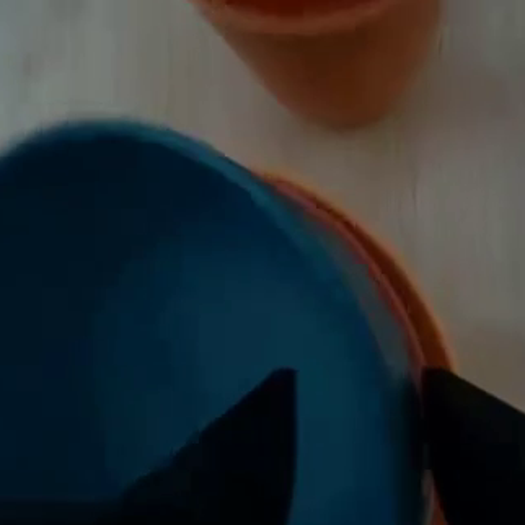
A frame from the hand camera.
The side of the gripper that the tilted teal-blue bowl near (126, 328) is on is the left.
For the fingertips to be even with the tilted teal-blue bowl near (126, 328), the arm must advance 5 cm.
